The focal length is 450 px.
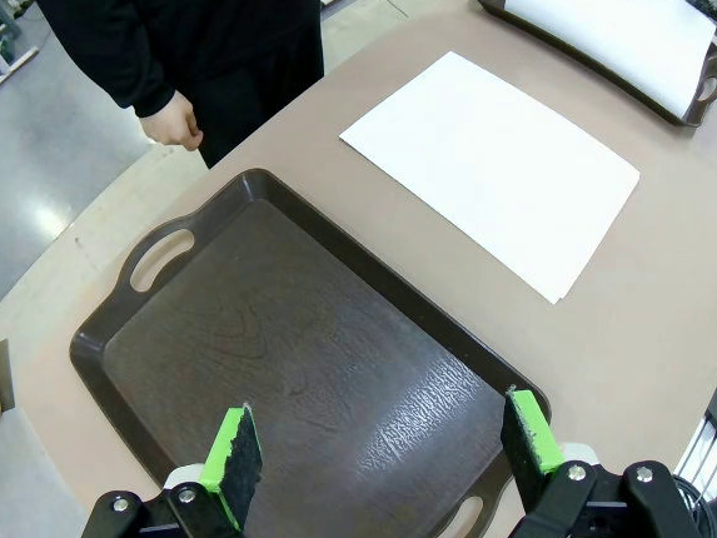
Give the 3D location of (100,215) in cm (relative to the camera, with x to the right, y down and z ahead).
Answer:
(-97.2, -20.0, 151.2)

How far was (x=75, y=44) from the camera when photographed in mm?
445

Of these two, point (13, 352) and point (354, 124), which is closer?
point (354, 124)

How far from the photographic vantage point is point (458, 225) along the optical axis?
0.45m

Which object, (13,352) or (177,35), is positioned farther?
(13,352)

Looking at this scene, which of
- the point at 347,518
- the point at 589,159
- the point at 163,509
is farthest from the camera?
the point at 589,159

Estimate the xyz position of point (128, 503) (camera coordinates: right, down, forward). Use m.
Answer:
(-0.051, 0.053, 0.083)

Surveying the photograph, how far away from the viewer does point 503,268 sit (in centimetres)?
43.4

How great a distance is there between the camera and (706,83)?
0.53m

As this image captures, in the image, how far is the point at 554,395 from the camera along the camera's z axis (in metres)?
0.38

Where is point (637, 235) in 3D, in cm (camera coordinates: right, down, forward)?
(31.3, -3.7, 44.1)

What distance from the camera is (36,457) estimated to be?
1.15 metres

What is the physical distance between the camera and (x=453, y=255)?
0.44 m

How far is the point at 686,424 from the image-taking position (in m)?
0.36

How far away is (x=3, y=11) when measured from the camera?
2045 mm

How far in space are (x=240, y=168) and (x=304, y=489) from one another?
34.7cm

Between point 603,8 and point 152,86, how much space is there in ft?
2.09

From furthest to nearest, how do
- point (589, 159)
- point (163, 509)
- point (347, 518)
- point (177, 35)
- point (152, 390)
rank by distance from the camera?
point (177, 35), point (589, 159), point (152, 390), point (347, 518), point (163, 509)

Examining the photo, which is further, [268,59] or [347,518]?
[268,59]

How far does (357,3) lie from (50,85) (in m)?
1.65

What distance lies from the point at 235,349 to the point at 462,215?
263 millimetres

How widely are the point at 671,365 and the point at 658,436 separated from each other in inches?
2.93

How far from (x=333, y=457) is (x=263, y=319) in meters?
0.14
